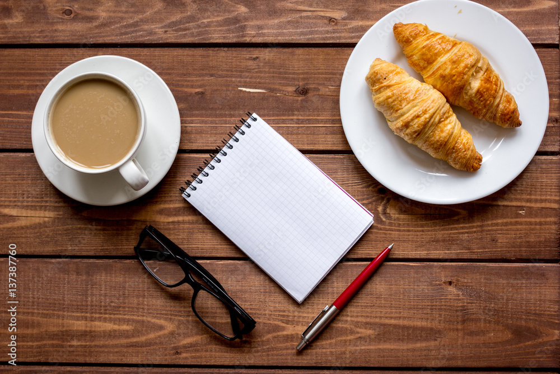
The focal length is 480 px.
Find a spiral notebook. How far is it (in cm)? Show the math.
Position in the image: (276, 207)
Edge pixels: (216, 151), (337, 261)
Apparent size = √((337 − 216)² + (261 − 151)²) = 164 px
Actual size ≈ 15.9 cm
Distance from the camera = focal length × actual size / apparent size = 480 × 15.9 / 164 = 46.5 cm
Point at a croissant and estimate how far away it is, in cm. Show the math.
Position in the image: (457, 73)
Edge pixels: (396, 23), (520, 123)
Apparent size = √((520 − 396)² + (123 − 23)²) = 159 px
Actual size ≈ 14.7 cm
Distance from the camera = focal length × actual size / apparent size = 480 × 14.7 / 159 = 44.4 cm
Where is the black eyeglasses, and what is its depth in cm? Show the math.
Position in the image: (198, 279)
Edge pixels: (140, 234), (246, 333)
Apparent size = √((246 − 140)² + (333 − 234)²) = 145 px
Actual size ≈ 14.4 cm
Distance from the camera = focal length × actual size / apparent size = 480 × 14.4 / 145 = 47.7 cm
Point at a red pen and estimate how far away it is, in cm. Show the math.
Position in the image: (340, 301)
Edge pixels: (297, 349), (393, 243)
Apparent size = √((393 − 297)² + (349 − 243)²) = 143 px
Actual size ≈ 13.9 cm
Distance from the camera = focal length × actual size / apparent size = 480 × 13.9 / 143 = 46.7 cm
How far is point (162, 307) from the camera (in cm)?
47.6
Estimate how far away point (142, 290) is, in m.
0.476
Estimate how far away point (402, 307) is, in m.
0.476
